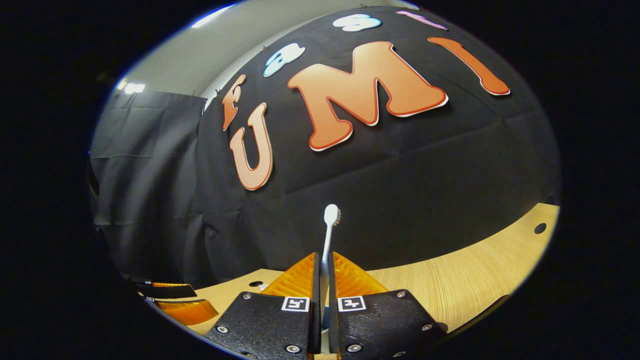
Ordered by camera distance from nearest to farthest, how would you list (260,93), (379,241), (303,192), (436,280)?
1. (436,280)
2. (379,241)
3. (303,192)
4. (260,93)

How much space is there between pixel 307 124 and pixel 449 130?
345 millimetres

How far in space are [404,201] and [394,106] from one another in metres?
0.232

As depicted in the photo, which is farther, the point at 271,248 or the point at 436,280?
the point at 271,248

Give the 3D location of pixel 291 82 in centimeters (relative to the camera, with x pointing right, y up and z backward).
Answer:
(-9.5, 36.4, -40.1)

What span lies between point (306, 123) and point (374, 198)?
27.4 centimetres

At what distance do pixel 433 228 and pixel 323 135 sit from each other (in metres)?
0.358

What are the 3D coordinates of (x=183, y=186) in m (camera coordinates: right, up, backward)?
(-0.768, -0.013, -0.648)

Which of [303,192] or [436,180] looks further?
[303,192]

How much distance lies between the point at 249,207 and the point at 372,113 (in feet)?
1.749

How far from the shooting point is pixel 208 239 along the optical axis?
596mm

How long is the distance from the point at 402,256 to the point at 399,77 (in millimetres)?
473

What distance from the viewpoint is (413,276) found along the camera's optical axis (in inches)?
10.11

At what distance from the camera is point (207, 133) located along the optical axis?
2.315 ft

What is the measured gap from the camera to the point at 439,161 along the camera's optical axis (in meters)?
0.257

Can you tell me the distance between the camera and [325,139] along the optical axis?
1.229 feet

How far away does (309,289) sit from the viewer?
80 mm

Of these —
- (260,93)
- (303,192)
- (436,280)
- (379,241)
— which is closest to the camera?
(436,280)

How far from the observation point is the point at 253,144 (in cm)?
52.5

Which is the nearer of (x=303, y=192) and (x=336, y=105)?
(x=336, y=105)

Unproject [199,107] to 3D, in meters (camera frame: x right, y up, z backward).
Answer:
(-0.869, 0.625, -0.754)

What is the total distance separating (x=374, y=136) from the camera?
1.040 ft

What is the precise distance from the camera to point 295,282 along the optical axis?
8.8cm
